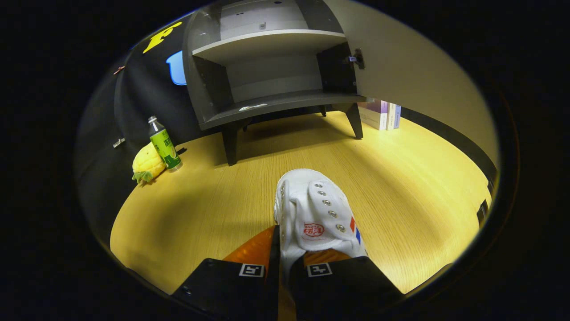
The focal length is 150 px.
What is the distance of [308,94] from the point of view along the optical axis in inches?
12.55

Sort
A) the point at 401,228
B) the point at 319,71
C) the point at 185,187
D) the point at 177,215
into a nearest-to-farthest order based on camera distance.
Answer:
the point at 401,228 < the point at 177,215 < the point at 185,187 < the point at 319,71

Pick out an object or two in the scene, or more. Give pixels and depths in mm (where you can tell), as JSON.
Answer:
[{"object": "shoe cabinet", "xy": [267, 71], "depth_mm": 390}, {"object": "yellow plush toy", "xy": [146, 167]}, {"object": "wooden floor", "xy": [200, 209], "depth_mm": 211}, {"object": "green-labelled bottle", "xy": [164, 145], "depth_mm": 294}, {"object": "white shoe", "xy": [314, 214]}]

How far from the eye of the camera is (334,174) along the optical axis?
9.38 inches

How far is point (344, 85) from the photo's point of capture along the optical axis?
0.983ft

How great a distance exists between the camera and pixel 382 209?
6.32 inches

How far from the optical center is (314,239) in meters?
0.099

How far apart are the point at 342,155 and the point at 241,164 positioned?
0.217 m

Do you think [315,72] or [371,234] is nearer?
[371,234]

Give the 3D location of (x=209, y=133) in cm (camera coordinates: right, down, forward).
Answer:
(-35.1, -17.0, 57.0)

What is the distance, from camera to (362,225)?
149mm

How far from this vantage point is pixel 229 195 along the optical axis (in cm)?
23.4

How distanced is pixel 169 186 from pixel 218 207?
0.677ft

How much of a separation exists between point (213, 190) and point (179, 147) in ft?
1.558

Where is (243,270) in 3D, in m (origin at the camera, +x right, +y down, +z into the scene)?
(-0.026, 0.070, 0.061)

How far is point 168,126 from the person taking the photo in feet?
1.597

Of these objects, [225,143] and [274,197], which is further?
[225,143]
